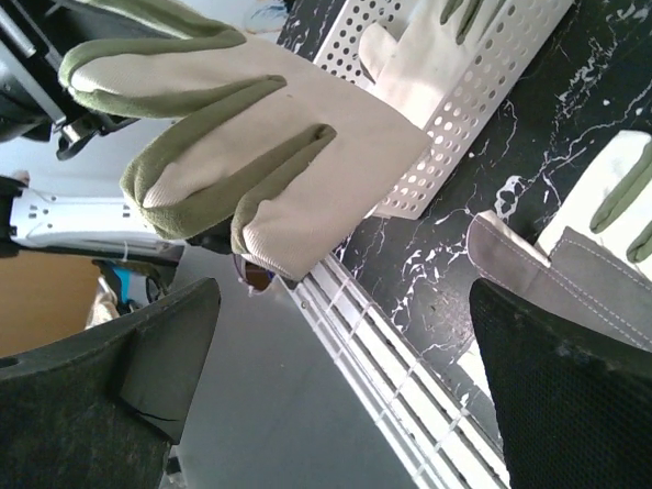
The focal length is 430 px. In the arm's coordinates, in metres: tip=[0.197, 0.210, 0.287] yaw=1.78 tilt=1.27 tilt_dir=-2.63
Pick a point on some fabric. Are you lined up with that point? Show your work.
Fabric: pixel (586, 286)
Going straight down, the gripper lands at: (592, 324)
Offset right in the image ≈ 0.003 m
Offset up in the image ≈ 0.029 m
Image right, in the arm's axes = (cos(yaw), sin(yaw)) = (cos(1.78), sin(1.78)) = (-0.208, 0.978)
Image up, in the arm's axes = (-sin(yaw), cos(yaw)) = (-0.978, -0.208)
Move = offset right × image right + offset up × image up = 0.003 × (-0.208, 0.978) + 0.029 × (-0.978, -0.208) = (-0.029, -0.003) m
Target = tip + move = (0.197, 0.210) + (-0.029, -0.003) = (0.168, 0.207) m
Distance to move = √((-0.029)² + (-0.003)²) = 0.029 m
Lined up (within 0.02 m)? 0.029 ≥ 0.02, so no
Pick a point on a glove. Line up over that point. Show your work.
Glove: pixel (281, 147)
Going straight down, the gripper lands at: (592, 324)
Offset right in the image ≈ -0.021 m
Offset up in the image ≈ 0.056 m
Image right, in the arm's axes = (cos(yaw), sin(yaw)) = (cos(1.78), sin(1.78)) = (-0.208, 0.978)
Image up, in the arm's axes = (-sin(yaw), cos(yaw)) = (-0.978, -0.208)
Move = offset right × image right + offset up × image up = -0.021 × (-0.208, 0.978) + 0.056 × (-0.978, -0.208) = (-0.050, -0.032) m
Target = tip + move = (0.197, 0.210) + (-0.050, -0.032) = (0.147, 0.178) m
Distance to move = √((-0.050)² + (-0.032)²) = 0.059 m
Lined up to begin with (within 0.02 m)? 0.059 ≥ 0.02, so no
